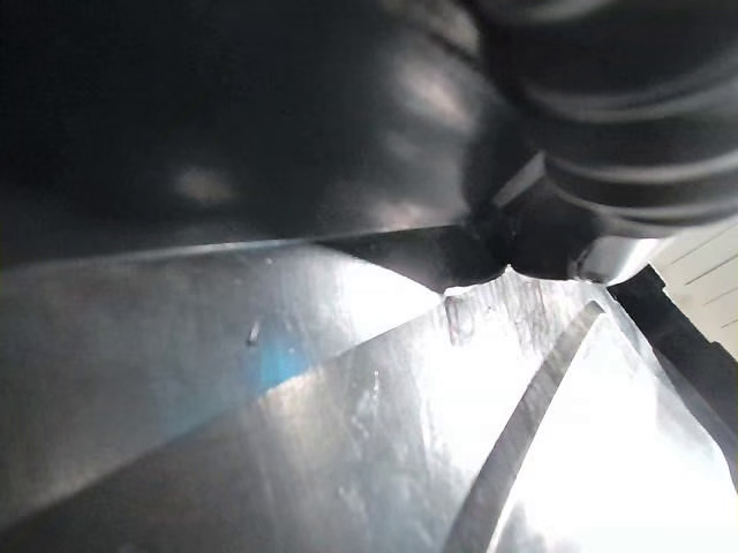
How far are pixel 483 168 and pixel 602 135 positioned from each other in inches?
1.24

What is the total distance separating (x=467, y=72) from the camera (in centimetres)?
5.8

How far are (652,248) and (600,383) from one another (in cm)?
6.8

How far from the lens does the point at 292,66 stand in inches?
1.62

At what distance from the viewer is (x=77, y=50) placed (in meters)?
0.03

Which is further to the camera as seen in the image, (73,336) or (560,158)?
(560,158)

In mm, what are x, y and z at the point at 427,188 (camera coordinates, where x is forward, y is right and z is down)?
(76, 10, -22)

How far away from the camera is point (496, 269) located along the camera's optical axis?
0.09m

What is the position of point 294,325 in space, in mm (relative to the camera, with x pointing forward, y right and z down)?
(52, -13, 5)

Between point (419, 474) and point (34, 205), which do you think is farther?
point (419, 474)

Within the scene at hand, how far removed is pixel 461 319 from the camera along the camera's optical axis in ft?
0.27

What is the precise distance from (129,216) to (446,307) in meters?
0.06

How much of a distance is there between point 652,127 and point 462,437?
58 millimetres

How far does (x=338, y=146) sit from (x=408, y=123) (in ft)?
0.07

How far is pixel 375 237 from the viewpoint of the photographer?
0.07 m

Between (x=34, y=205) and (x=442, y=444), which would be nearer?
(x=34, y=205)

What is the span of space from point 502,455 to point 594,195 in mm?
56

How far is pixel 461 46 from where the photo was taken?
0.05 m

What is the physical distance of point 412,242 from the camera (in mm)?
77

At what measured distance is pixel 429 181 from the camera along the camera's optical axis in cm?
7.6

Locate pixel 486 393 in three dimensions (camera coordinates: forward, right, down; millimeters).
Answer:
(79, 24, 23)
